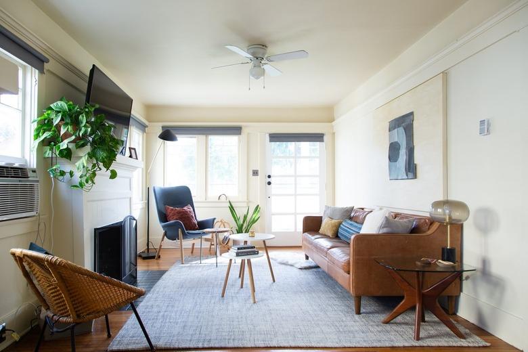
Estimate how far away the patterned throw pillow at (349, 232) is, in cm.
388.7
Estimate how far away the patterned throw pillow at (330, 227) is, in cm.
423.8
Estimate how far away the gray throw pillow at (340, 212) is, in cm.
445.7
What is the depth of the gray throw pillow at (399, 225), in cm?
290.0
